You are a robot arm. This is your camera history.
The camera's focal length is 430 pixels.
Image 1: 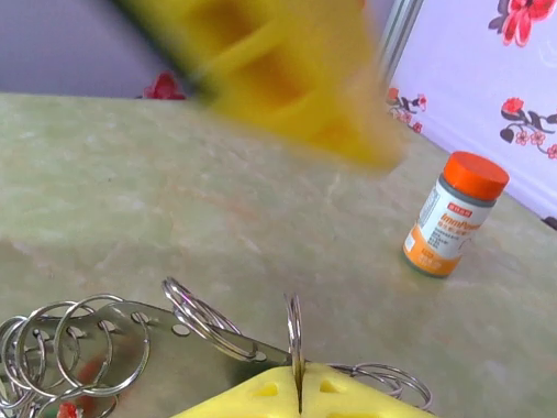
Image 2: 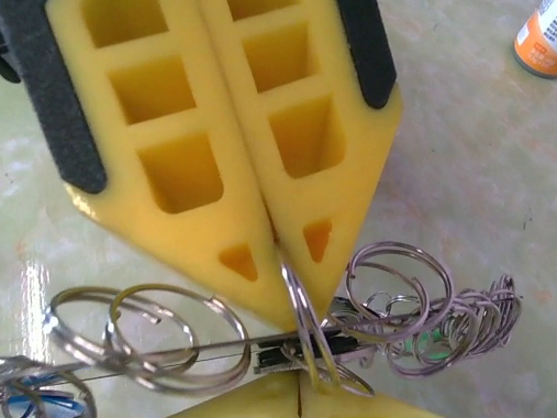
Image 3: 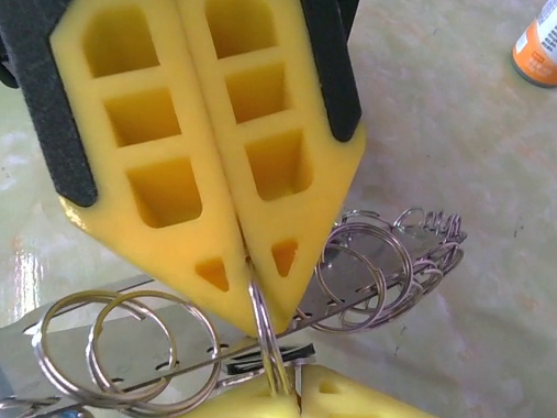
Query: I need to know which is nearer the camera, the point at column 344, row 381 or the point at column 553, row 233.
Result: point at column 344, row 381
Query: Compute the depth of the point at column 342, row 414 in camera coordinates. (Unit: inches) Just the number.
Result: 2.7
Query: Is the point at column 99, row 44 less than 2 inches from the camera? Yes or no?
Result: No.
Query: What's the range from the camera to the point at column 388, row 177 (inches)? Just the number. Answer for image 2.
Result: 11.3
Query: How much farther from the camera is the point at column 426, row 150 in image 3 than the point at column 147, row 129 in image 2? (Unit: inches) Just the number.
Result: 9.7
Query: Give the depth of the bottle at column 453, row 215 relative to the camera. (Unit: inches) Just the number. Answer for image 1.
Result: 14.2
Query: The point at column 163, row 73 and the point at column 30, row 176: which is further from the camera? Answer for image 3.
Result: point at column 30, row 176
